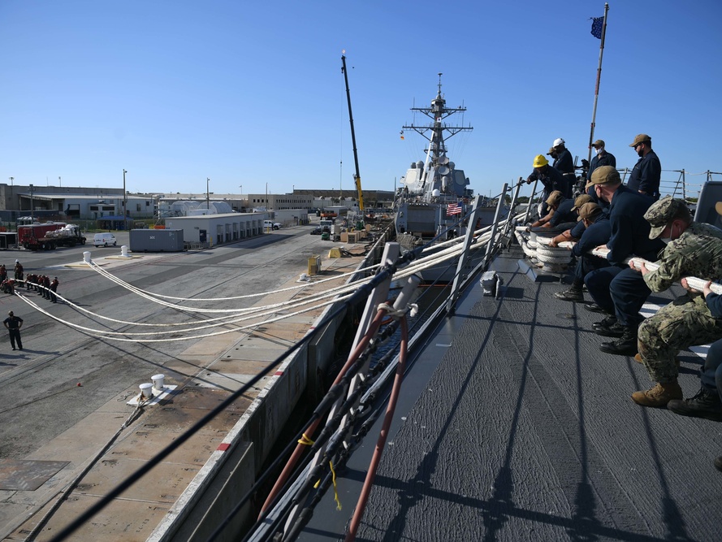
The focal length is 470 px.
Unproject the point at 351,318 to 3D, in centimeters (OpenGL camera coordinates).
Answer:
(-46, -221, -2192)

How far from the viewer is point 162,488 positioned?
281 inches

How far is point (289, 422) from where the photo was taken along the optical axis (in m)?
12.4

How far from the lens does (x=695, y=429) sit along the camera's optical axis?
2.84 meters

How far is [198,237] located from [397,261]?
4123cm

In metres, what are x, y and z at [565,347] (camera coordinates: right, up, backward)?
(1.88, -0.70, -4.30)

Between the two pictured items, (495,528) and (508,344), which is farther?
(508,344)

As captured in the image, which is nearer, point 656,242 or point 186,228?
point 656,242

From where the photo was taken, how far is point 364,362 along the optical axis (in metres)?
2.19

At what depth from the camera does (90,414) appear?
10250 millimetres

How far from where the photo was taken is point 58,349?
1483 centimetres

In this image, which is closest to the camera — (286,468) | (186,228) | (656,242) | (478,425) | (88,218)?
(286,468)

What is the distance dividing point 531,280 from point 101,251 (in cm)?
3692

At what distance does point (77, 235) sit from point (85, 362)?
102 feet

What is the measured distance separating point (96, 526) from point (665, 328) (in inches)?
280

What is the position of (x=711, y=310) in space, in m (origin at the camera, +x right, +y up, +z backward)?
(1.86, -0.21, -2.48)

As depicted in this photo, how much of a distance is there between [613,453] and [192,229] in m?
41.8

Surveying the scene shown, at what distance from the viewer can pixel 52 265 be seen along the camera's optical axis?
2908cm

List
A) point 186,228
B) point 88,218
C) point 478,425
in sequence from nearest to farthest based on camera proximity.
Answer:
point 478,425 → point 186,228 → point 88,218

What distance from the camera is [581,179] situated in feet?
38.5

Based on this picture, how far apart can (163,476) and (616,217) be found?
738cm

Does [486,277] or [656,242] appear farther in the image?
[486,277]

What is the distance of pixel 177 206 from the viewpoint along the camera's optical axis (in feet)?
203
